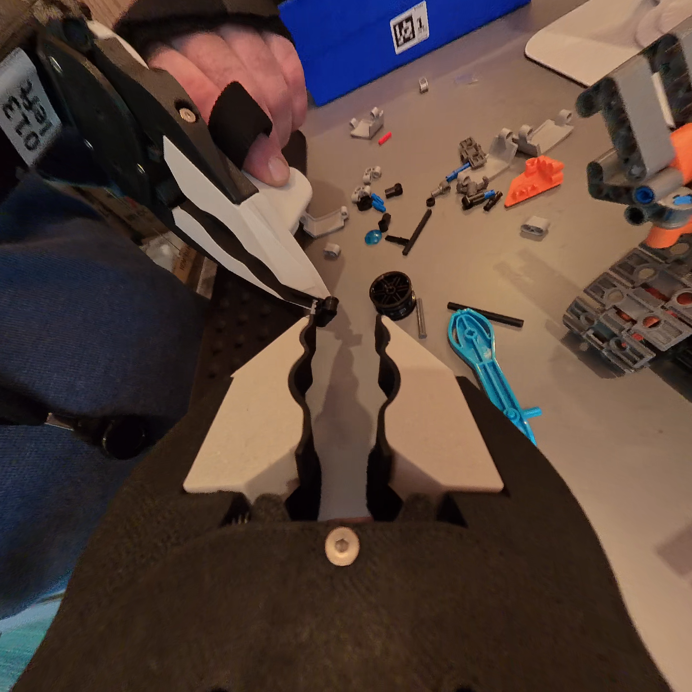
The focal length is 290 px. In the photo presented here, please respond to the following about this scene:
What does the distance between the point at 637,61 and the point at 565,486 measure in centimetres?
11.1

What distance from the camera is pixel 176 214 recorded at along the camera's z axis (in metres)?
0.172

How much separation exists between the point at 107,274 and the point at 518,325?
306mm

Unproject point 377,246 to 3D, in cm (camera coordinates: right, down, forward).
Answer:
(2.7, -8.7, 25.4)

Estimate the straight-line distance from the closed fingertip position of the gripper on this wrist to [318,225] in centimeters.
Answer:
17.8

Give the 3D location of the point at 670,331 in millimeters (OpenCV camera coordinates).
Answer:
(128, -6, 114)

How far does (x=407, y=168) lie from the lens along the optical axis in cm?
28.2

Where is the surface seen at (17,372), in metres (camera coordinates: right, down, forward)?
(-0.202, 0.016, 0.178)

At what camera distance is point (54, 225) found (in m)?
0.226

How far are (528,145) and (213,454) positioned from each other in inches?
11.45

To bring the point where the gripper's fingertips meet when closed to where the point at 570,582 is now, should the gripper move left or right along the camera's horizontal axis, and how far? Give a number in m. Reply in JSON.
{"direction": "right", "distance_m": 0.037}

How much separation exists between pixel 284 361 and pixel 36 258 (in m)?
0.226

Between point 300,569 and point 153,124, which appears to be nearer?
point 300,569

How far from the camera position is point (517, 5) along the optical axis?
32.2cm

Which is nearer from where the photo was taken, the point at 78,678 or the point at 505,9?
the point at 78,678

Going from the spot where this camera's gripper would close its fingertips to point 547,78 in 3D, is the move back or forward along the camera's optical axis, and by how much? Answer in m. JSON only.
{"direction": "forward", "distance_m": 0.110}

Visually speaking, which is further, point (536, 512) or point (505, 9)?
point (505, 9)

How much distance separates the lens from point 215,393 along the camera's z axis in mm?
86

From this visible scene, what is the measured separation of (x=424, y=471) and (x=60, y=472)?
0.248m

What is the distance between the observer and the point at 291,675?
0.122 feet

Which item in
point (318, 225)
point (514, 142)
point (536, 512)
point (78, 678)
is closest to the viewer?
point (78, 678)

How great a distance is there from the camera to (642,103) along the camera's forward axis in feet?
0.260

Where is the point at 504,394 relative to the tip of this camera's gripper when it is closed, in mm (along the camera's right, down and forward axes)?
(87, 41, 7)

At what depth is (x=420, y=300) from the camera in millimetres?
209

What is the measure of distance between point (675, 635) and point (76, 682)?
0.185 meters

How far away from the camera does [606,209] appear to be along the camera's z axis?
0.623ft

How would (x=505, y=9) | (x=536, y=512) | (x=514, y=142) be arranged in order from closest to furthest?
(x=536, y=512)
(x=514, y=142)
(x=505, y=9)
